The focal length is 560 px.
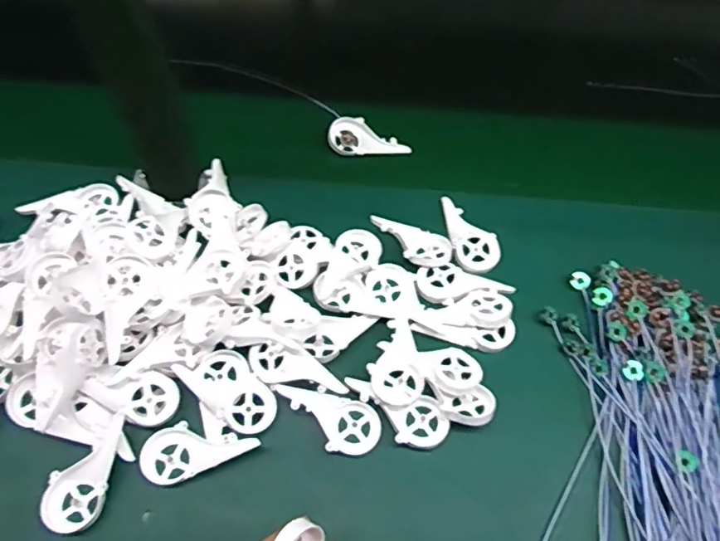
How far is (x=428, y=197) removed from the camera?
24.05 inches

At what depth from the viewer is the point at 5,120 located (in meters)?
0.849

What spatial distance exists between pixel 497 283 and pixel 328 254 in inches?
6.77

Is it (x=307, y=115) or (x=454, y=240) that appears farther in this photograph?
(x=307, y=115)

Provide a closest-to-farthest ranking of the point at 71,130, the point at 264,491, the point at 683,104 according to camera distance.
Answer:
the point at 264,491, the point at 683,104, the point at 71,130

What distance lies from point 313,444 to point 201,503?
10.1cm

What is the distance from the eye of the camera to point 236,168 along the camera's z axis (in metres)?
0.624

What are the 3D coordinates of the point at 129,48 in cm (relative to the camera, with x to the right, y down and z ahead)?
(-66.7, -64.3, 160.9)

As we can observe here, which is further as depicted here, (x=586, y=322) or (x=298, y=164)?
(x=298, y=164)

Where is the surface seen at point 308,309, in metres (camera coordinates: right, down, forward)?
(-0.048, 0.036, 0.523)

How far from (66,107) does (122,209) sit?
41.6 cm

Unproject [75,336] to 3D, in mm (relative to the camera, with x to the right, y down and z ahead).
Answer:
(-233, 54, 454)

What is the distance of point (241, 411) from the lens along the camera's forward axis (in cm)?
46.8

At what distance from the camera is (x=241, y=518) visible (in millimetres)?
448

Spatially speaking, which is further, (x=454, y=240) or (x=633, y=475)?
(x=454, y=240)

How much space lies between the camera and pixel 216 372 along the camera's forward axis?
1.616ft

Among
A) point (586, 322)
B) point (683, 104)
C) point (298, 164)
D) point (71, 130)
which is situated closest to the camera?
point (586, 322)

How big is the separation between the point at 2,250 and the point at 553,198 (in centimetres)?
56.5

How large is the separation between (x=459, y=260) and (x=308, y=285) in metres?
0.153

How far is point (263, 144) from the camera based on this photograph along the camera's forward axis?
0.638 meters

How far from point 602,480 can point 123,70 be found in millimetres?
1672

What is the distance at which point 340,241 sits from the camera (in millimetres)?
563

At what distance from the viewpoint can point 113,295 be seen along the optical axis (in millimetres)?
489
